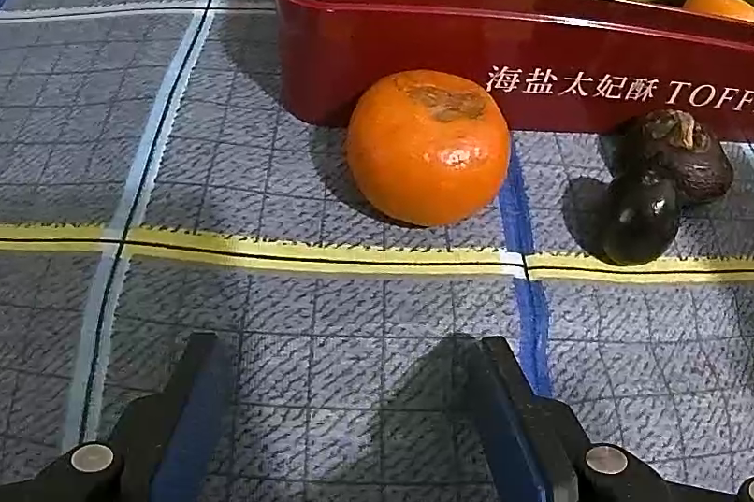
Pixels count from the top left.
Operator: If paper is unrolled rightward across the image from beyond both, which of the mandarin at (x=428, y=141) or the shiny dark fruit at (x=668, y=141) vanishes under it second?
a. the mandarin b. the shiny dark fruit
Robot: b
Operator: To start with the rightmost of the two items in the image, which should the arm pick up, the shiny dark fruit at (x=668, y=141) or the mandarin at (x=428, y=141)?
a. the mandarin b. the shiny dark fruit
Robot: b
